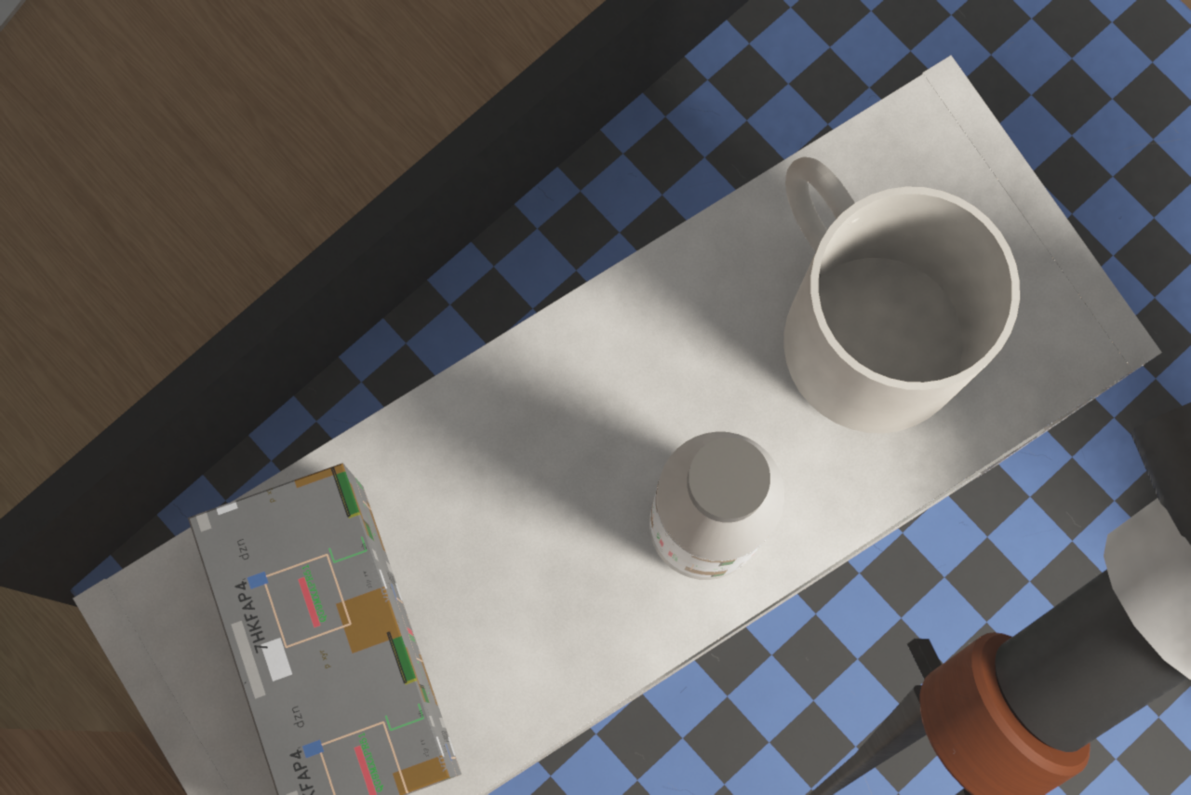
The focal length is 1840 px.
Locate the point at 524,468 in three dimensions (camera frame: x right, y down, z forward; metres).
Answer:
(-0.032, 0.032, 0.817)

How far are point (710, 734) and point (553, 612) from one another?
1.160ft

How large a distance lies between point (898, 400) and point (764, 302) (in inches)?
4.28

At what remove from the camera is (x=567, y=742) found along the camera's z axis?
1.111 meters

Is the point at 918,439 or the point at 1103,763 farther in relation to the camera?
the point at 1103,763

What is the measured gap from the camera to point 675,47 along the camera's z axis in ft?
3.863

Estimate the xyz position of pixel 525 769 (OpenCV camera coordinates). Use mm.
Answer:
(-42, 224, 1108)

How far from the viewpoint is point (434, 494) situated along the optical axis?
815mm

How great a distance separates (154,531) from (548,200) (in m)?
0.327

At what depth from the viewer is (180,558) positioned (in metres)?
0.809

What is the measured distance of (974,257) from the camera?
767 millimetres

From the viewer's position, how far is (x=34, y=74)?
6.283 ft

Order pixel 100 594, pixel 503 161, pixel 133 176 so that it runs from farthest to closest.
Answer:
pixel 133 176 → pixel 503 161 → pixel 100 594

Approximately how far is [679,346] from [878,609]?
1.238 feet

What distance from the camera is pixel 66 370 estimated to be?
185.7 centimetres

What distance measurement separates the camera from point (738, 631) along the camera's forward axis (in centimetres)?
112.4

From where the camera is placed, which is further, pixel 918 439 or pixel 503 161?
pixel 503 161
